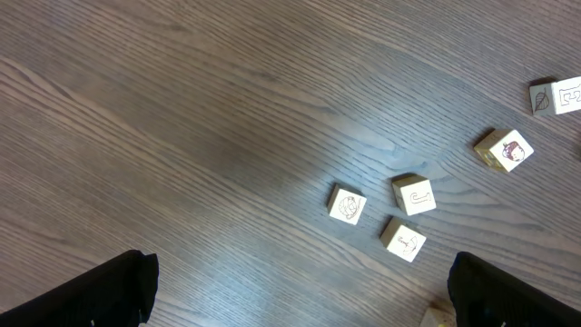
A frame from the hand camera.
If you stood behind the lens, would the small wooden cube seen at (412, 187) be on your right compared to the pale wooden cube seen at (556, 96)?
No
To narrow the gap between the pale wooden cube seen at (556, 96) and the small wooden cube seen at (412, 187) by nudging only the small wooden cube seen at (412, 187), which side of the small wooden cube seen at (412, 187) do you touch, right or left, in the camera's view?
Left
